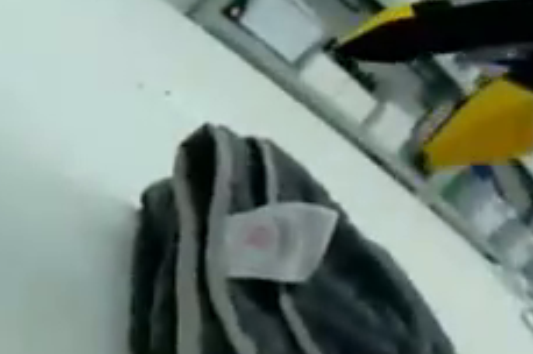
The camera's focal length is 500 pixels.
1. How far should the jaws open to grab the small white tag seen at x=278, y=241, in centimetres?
2.8 cm
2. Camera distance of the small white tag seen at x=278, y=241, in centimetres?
17.7 cm from the camera.
